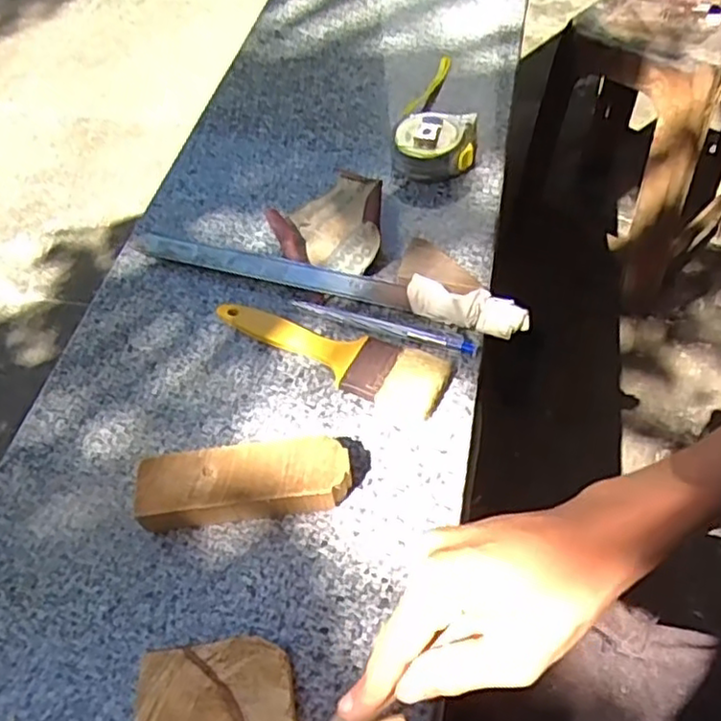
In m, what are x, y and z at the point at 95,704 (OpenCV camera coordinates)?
(-0.139, 0.180, 0.355)

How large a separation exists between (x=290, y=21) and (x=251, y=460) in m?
0.576

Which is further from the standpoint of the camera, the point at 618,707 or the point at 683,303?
the point at 683,303

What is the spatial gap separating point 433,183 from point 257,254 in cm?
16.3

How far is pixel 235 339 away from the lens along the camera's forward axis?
49.5 centimetres

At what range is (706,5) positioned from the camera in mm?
1105

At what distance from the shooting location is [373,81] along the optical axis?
680 mm

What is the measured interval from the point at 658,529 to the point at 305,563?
0.198m

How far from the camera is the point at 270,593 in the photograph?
0.383 meters

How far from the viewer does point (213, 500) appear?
392 millimetres

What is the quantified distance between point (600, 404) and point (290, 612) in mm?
893

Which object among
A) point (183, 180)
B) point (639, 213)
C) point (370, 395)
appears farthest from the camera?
point (639, 213)

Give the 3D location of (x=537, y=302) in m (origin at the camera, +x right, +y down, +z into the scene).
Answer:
(0.327, -0.107, 1.255)

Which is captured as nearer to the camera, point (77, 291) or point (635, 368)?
point (635, 368)

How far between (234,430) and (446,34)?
0.526 meters

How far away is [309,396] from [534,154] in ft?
3.999

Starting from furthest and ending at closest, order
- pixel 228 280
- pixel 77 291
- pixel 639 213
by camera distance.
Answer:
pixel 77 291
pixel 639 213
pixel 228 280

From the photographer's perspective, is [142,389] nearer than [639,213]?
Yes

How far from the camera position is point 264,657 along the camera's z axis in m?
0.351

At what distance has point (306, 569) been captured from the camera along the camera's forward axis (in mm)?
390

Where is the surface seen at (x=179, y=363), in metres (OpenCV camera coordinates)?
(-0.129, 0.002, 0.484)

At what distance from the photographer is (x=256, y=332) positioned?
48.9cm

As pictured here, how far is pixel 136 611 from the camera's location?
1.256ft
